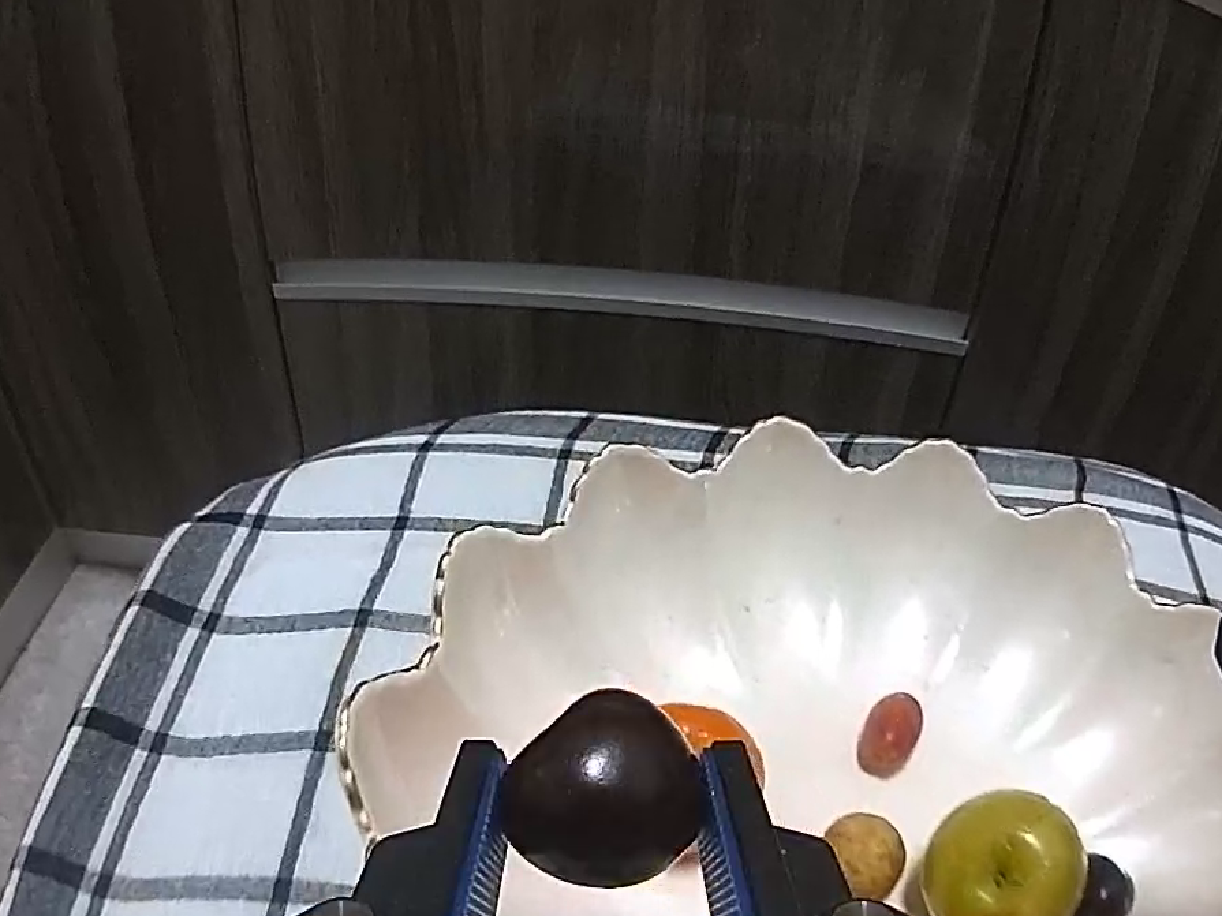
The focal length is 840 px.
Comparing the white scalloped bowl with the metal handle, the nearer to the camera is the white scalloped bowl.
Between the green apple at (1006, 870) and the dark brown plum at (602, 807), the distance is 14 cm.
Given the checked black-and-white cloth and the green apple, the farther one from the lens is the checked black-and-white cloth.
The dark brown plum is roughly 3 cm across.
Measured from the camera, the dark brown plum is 10 cm away.
